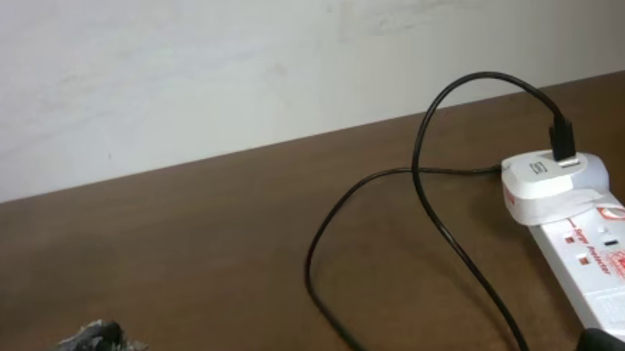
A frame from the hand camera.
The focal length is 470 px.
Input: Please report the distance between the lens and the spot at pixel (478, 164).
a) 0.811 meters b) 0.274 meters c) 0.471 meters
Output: c
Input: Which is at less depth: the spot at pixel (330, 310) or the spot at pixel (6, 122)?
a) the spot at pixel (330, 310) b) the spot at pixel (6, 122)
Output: a
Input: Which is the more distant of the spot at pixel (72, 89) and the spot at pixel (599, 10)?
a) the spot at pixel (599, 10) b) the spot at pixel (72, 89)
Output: b
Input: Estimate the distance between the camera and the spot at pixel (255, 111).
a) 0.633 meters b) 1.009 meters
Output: a
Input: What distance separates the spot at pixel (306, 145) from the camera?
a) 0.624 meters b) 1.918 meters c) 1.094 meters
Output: a
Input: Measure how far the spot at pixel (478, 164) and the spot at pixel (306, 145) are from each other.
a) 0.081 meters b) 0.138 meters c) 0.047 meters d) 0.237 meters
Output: d
